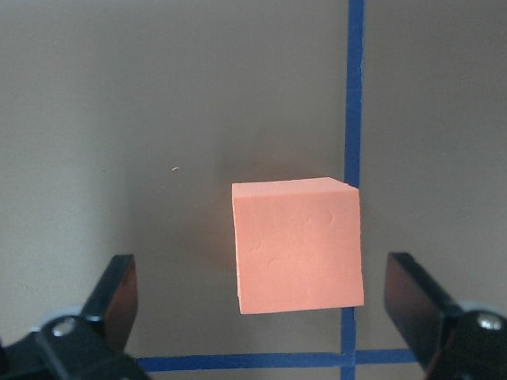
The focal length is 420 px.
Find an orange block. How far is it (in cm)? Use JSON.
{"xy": [296, 226], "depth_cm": 20.3}
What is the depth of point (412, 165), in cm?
26.3
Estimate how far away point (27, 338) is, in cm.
10.3
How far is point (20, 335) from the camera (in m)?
0.267
